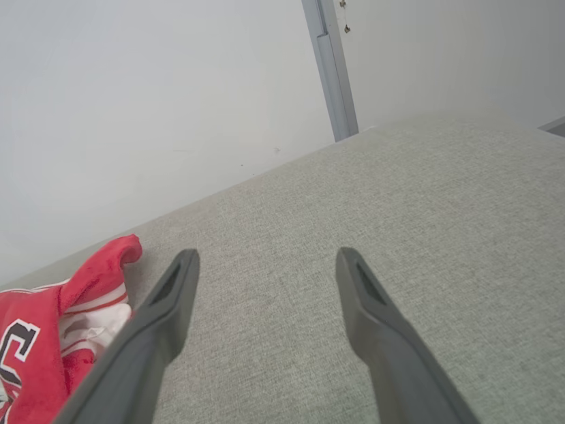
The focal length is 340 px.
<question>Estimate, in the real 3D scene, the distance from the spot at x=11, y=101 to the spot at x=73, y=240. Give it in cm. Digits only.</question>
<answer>21.3</answer>
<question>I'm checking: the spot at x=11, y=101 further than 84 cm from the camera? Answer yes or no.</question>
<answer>No</answer>
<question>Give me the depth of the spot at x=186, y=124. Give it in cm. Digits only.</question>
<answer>47.0</answer>
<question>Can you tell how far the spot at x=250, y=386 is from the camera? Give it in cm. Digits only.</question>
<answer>17.8</answer>
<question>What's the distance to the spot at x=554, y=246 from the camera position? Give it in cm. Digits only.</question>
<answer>19.2</answer>
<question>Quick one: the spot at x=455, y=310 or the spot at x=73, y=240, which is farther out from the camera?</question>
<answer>spot at x=73, y=240</answer>
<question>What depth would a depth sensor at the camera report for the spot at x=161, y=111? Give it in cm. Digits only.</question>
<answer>45.2</answer>
